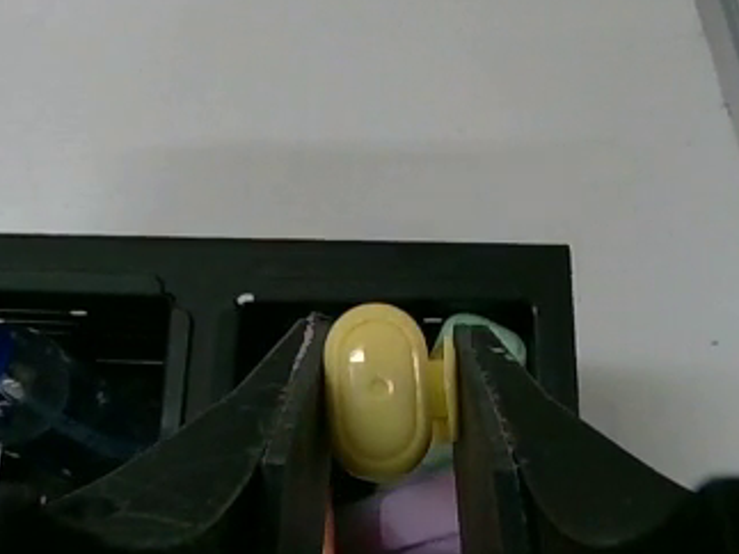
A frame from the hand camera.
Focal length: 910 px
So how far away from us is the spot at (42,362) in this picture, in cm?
Roughly 25.1cm from the viewpoint.
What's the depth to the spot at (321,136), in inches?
Depth: 15.0in.
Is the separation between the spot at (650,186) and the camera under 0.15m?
No
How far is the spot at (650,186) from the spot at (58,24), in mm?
Roughly 270mm.
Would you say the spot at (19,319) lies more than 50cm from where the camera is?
No
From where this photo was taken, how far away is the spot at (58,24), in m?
Approximately 0.400m.
